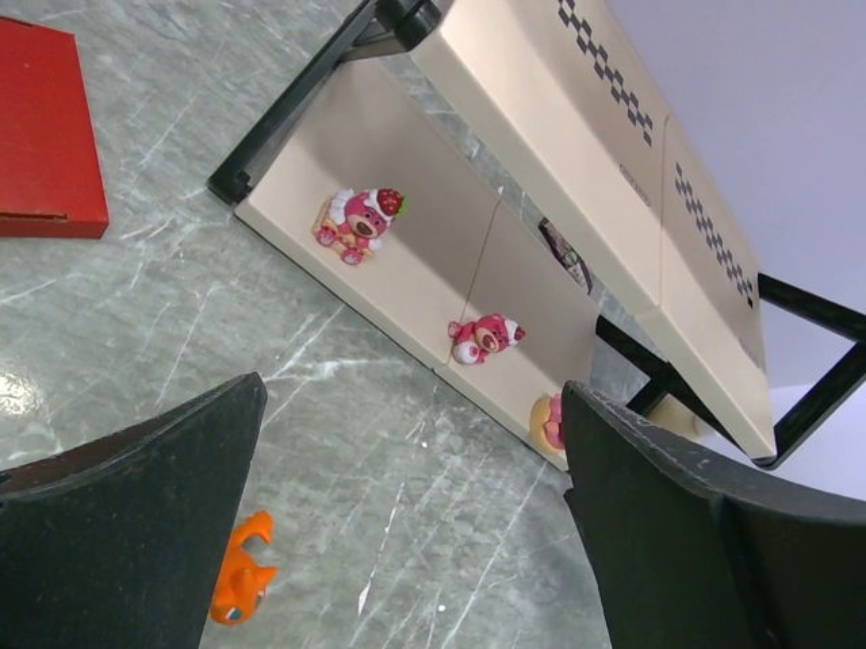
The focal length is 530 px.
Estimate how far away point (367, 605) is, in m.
0.415
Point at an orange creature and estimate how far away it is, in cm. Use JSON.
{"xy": [241, 582], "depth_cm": 29.8}
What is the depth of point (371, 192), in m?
0.402
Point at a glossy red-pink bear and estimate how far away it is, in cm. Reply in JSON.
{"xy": [479, 338], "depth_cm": 49.1}
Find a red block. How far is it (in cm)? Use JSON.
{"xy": [52, 195], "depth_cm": 30.6}
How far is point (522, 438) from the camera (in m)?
0.579
